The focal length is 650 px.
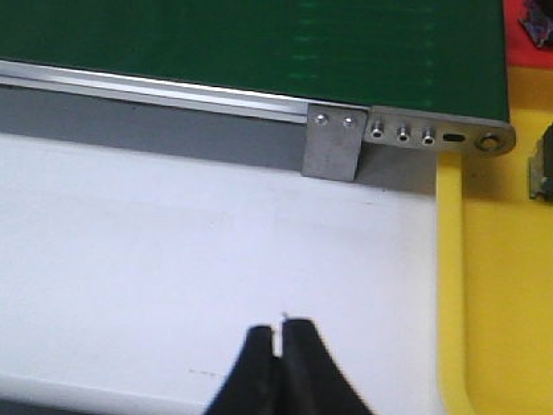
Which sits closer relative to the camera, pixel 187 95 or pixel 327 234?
pixel 187 95

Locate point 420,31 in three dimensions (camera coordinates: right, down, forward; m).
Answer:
(0.085, -0.104, 0.384)

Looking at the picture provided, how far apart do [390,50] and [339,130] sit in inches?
2.23

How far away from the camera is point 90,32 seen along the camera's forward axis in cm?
37.6

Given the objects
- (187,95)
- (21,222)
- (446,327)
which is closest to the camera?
(446,327)

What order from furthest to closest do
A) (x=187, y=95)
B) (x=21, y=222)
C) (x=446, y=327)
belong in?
(x=21, y=222) > (x=187, y=95) > (x=446, y=327)

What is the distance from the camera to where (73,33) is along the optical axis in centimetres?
37.6

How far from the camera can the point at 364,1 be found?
0.397 m

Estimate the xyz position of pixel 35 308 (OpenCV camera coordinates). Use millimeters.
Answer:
(-132, 55, 359)

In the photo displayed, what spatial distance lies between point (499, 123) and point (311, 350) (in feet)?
0.923

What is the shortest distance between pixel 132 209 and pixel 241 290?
0.086m

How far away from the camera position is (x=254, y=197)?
40.3 cm

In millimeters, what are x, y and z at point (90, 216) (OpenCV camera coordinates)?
(-112, 5, 392)

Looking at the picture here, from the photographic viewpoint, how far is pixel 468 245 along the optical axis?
386 mm

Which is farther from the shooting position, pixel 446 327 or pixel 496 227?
pixel 496 227

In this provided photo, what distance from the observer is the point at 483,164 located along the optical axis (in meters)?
0.417

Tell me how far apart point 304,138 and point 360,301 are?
0.100 metres

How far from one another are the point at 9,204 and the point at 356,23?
23.5cm

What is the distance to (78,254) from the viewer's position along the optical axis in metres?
0.378

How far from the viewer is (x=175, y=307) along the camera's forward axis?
36.2 centimetres

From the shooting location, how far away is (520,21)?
0.481 meters

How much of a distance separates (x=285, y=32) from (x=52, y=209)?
6.91 inches

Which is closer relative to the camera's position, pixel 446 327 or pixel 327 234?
pixel 446 327
